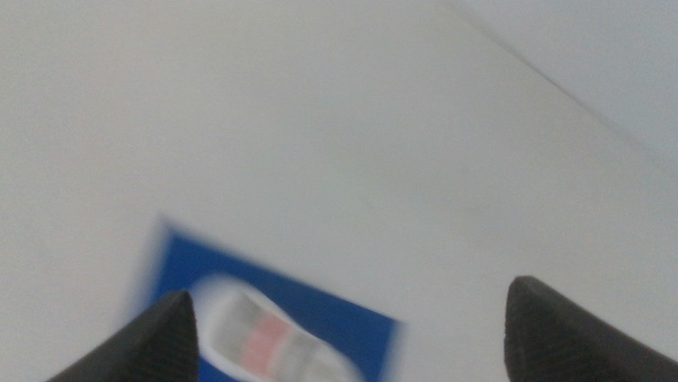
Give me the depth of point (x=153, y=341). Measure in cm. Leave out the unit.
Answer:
9.6
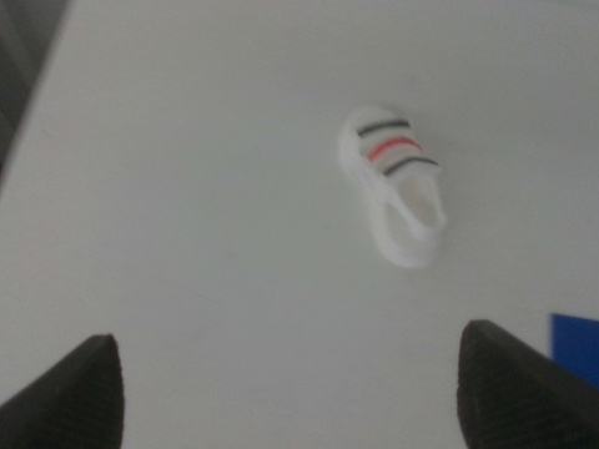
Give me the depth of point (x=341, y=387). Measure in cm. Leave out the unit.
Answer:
38.3
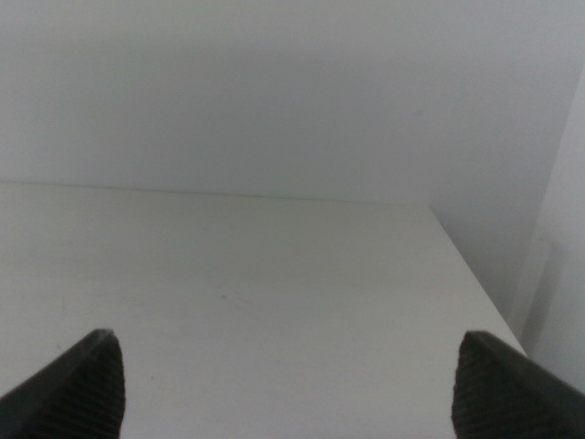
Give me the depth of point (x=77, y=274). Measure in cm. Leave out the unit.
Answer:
47.8
